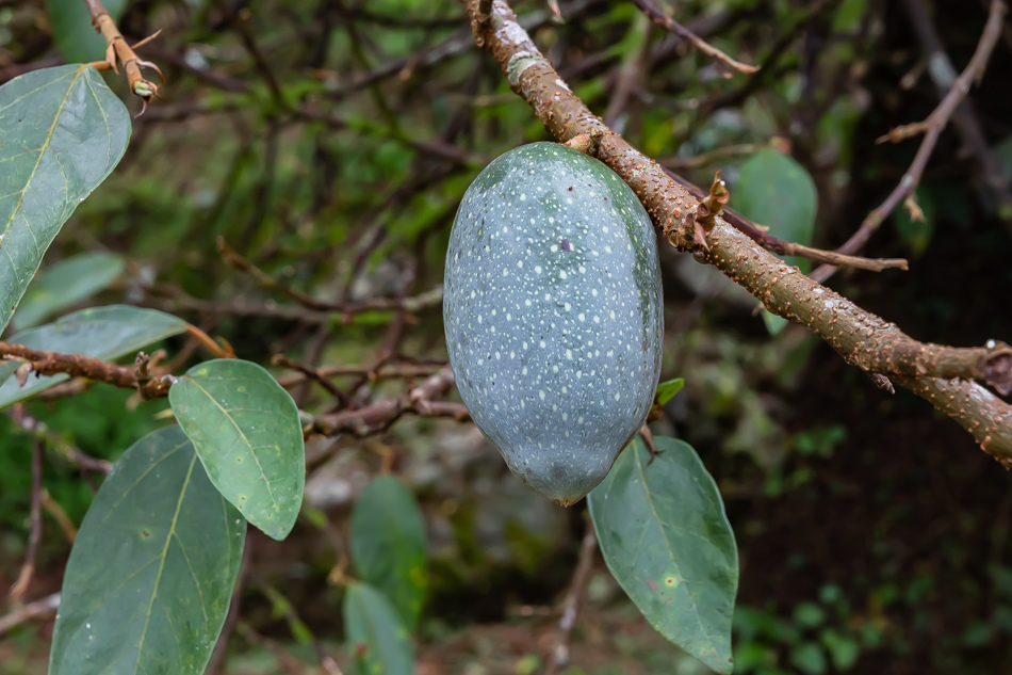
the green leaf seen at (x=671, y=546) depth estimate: 10.0 inches
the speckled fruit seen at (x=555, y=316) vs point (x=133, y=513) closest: the speckled fruit seen at (x=555, y=316)
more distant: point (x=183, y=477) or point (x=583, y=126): point (x=183, y=477)
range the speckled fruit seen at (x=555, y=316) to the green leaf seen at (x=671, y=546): 3.1 inches
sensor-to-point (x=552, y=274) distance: 8.2 inches
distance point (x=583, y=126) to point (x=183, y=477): 5.2 inches
